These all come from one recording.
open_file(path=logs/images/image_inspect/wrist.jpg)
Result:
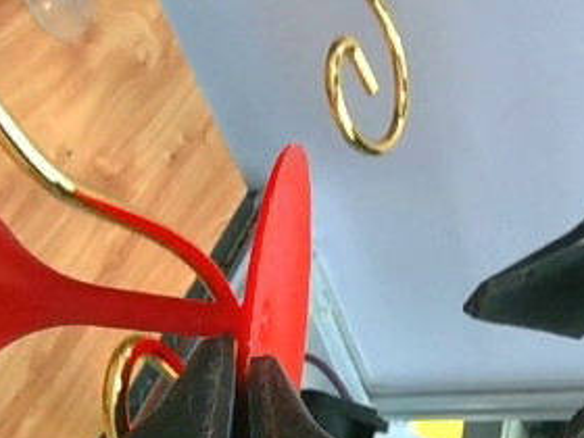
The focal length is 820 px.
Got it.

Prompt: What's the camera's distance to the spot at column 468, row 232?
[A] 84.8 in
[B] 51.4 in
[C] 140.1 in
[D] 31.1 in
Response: D

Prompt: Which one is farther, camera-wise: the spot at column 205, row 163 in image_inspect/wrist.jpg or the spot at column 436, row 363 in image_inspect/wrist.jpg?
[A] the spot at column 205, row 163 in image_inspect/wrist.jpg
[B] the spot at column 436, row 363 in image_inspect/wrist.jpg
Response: B

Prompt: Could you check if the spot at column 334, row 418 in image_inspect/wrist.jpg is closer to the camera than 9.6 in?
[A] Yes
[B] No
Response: B

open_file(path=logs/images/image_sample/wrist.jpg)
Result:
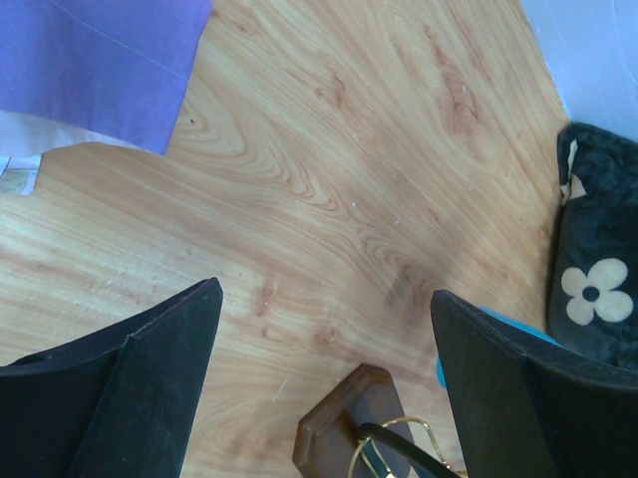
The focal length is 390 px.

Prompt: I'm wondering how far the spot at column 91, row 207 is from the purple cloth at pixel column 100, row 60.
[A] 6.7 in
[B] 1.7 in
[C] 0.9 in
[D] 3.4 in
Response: D

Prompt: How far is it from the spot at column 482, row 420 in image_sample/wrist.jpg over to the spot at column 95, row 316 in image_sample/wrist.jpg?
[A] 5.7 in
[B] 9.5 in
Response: B

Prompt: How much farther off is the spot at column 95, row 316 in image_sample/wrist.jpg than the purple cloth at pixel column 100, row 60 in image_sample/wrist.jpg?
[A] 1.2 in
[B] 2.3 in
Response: B

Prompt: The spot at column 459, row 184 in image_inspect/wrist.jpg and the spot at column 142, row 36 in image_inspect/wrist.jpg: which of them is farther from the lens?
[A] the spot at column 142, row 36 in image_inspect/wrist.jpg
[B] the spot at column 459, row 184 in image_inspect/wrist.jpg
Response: B

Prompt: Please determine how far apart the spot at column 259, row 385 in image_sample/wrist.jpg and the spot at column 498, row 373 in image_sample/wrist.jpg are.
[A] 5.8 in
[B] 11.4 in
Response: B

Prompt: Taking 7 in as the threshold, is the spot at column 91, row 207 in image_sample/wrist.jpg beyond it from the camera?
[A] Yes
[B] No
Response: A

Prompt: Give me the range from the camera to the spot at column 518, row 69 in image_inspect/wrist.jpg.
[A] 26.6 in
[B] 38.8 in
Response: A

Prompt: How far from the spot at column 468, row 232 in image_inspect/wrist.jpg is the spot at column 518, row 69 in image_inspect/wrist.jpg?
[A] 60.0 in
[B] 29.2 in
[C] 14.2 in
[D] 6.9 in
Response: D

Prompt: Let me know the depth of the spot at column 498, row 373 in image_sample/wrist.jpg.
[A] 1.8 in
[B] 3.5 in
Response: B

